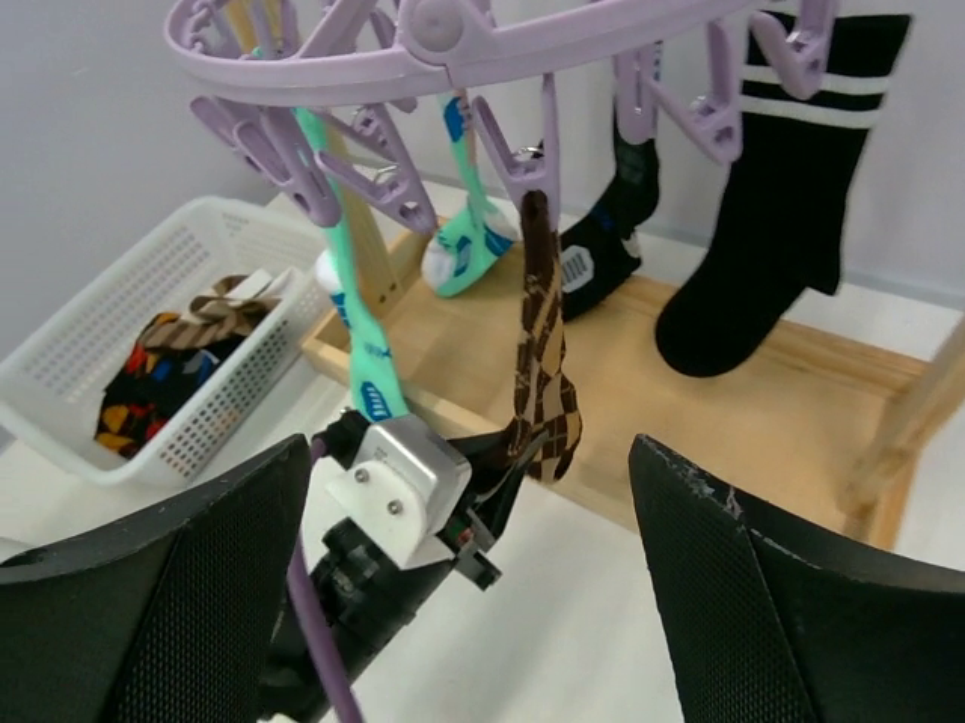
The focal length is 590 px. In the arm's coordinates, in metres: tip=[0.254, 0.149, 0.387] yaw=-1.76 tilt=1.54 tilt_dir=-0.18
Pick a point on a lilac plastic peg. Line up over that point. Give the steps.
Lilac plastic peg: at (795, 56)
Going straight down, the gripper lands at: (563, 700)
Offset right in the picture ≈ 0.139 m
Offset up in the picture ≈ 0.184 m
Picture right, in the arm's axes = (cos(yaw), sin(yaw)) = (cos(-1.76), sin(-1.76)) = (-0.188, -0.982)
Picture up, in the arm's axes = (-sin(yaw), cos(yaw)) = (0.982, -0.188)
Move = offset right × picture right + offset up × picture up = 0.139 × (-0.188, -0.982) + 0.184 × (0.982, -0.188) = (0.155, -0.171) m
Goal = tip + move = (0.254, 0.149) + (0.155, -0.171) = (0.409, -0.022) m
Distance to move = √(0.155² + (-0.171)²) = 0.231 m
Already lined up (within 0.02 m)? 0.231 ≥ 0.02, so no
